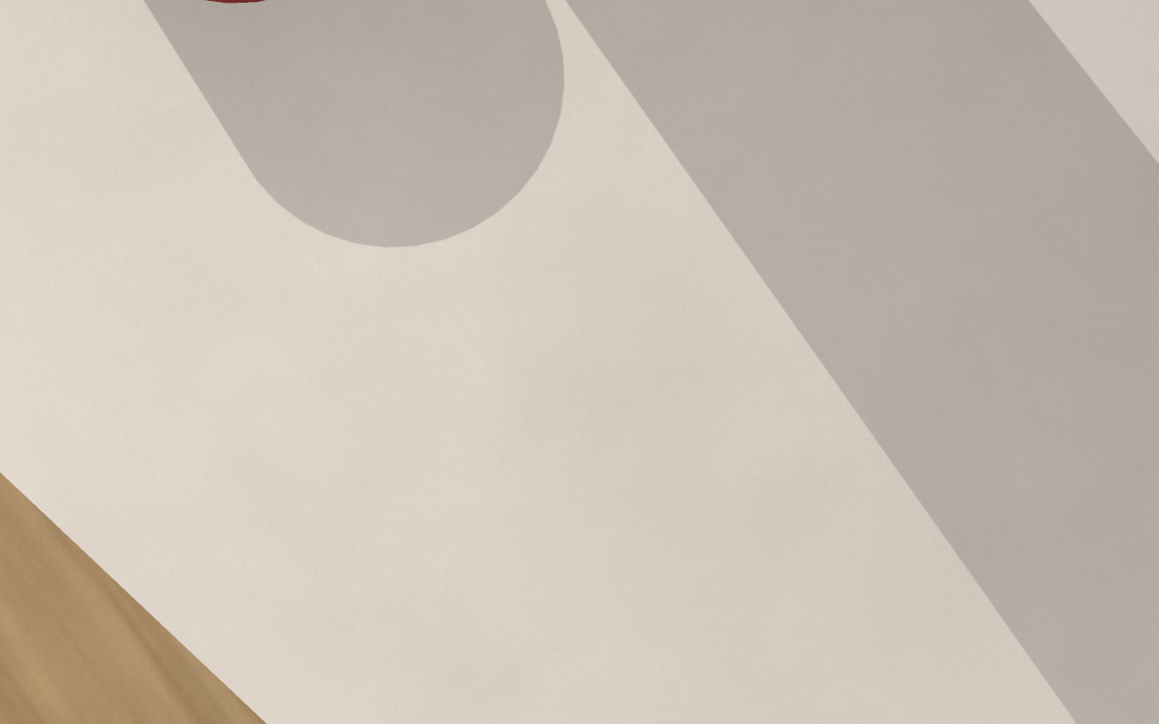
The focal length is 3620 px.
Question: In this picture, how far from the camera is pixel (172, 123), in centimetres? Return JSON.
Answer: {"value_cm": 65.8}

Question: Let me know the depth of pixel (833, 497). (in centimetres) Return JSON.
Answer: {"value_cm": 65.1}

Question: Tell me the distance from the viewpoint to pixel (75, 324). (in centimetres) Return JSON.
Answer: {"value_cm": 65.4}

Question: How far apart, point to point, are pixel (75, 324) and pixel (172, 123), in centimetres? Return JSON.
Answer: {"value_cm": 4.1}

Question: Judging from the image, how far is pixel (763, 10) from pixel (833, 497), in centimetres? Return JSON.
Answer: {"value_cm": 9.0}

Question: How far into the scene is pixel (1049, 703), counting from the camera, in centimetres? Return JSON.
Answer: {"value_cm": 64.7}

Question: Which of the two, pixel (763, 10) or pixel (245, 713), is further from the camera? Return JSON.
Answer: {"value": "pixel (245, 713)"}

Question: Could you estimate how far pixel (480, 476) is from the camera, in centimetres? Return JSON.
Answer: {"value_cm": 65.1}

